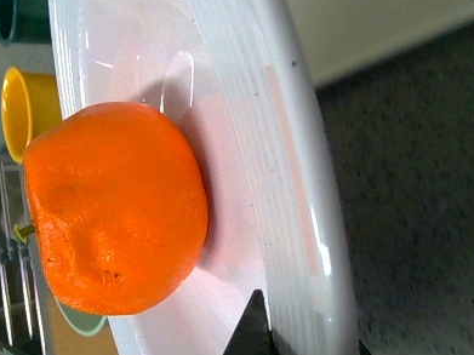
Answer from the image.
So how far away from us is the orange in this picture?
[1] 142 mm
[2] 204 mm
[3] 292 mm
[4] 99 mm
Answer: 1
Hey, how wide's the orange?
[1] 52 mm
[2] 7 mm
[3] 26 mm
[4] 13 mm
Answer: 1
Depth estimate for the plate at 170,19, please.
[1] 243 mm
[2] 382 mm
[3] 154 mm
Answer: 3
